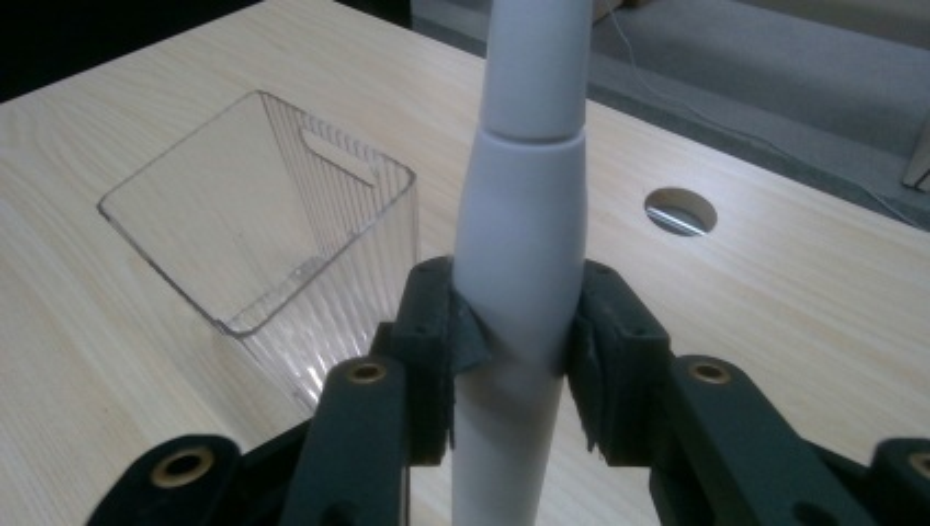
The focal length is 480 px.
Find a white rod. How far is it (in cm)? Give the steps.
Location: (518, 264)
Edge pixels: (454, 261), (582, 264)
Apparent size = √((582 - 454)² + (264 - 261)²) = 128 px
True size ≈ 2.3 cm
Distance = focal length · true size / apparent size = 480 · 2.3 / 128 = 8.6 cm
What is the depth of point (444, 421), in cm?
7.5
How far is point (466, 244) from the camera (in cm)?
8.4
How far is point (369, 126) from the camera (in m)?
0.417
